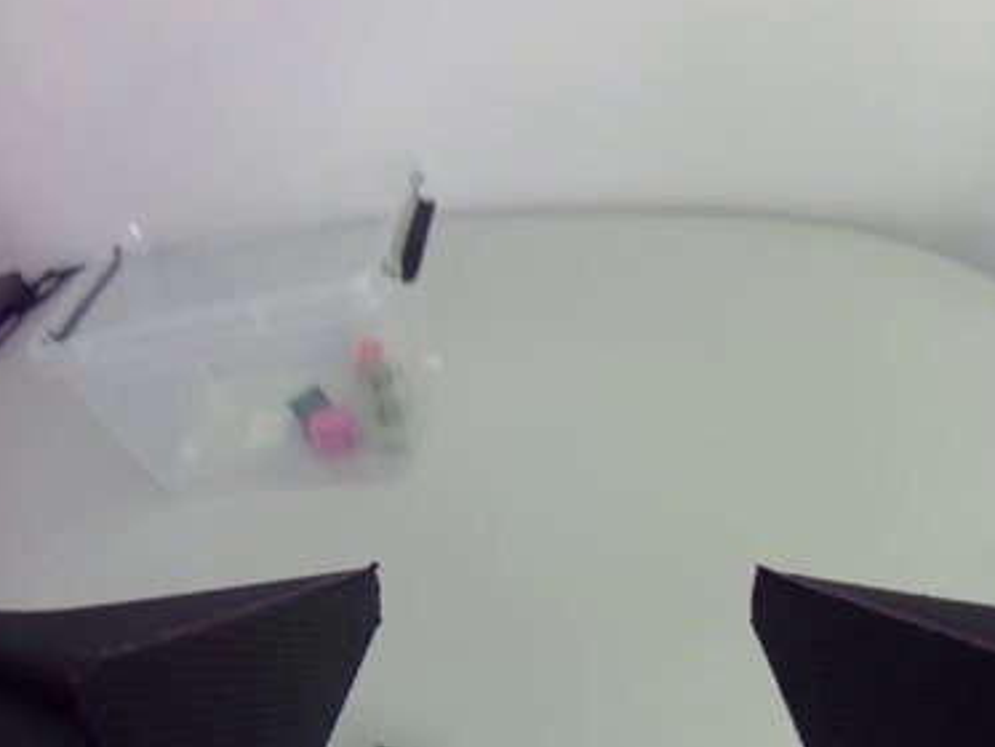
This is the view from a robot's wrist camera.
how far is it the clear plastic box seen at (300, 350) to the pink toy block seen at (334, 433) about 9.1 cm
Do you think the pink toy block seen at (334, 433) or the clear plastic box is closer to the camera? the clear plastic box
